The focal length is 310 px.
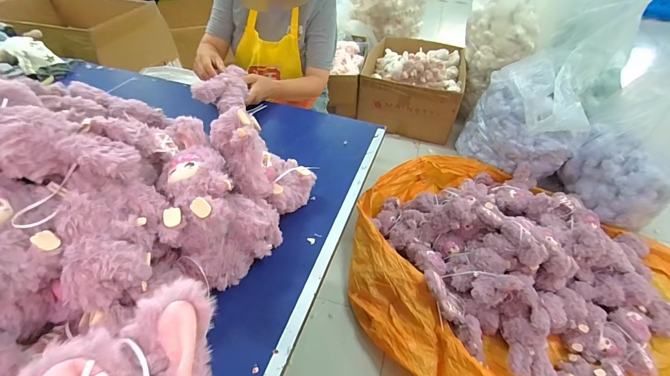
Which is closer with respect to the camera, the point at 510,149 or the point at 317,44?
the point at 317,44

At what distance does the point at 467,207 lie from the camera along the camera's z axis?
38.29 inches

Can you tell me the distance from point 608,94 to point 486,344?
3.504 feet

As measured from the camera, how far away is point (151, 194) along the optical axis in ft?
1.271

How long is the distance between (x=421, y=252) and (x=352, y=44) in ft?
3.728

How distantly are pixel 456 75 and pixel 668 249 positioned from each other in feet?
3.518

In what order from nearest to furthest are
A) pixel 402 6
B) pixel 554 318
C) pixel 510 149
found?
pixel 554 318 → pixel 510 149 → pixel 402 6

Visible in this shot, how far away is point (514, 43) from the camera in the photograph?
1.256m

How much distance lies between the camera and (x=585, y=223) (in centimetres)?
103.9

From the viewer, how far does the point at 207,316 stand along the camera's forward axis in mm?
265

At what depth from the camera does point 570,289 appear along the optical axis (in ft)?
2.931

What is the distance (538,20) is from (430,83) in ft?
1.507

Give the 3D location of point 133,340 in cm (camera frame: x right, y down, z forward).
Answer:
(-14.6, 11.1, 22.4)

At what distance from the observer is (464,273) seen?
0.926 m

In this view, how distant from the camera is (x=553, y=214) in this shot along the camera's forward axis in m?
1.082

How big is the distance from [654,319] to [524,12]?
45.70 inches

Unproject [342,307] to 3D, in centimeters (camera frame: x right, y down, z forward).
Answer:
(2.2, 37.8, 97.7)

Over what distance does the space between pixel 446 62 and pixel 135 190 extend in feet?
5.218

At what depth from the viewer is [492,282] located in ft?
2.818

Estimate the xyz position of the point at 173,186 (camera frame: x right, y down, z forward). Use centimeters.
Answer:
(-21.4, -0.2, 40.8)

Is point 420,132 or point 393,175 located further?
point 420,132

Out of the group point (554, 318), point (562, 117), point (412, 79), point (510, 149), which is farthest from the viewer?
point (412, 79)

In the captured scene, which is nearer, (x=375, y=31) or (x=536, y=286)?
(x=536, y=286)
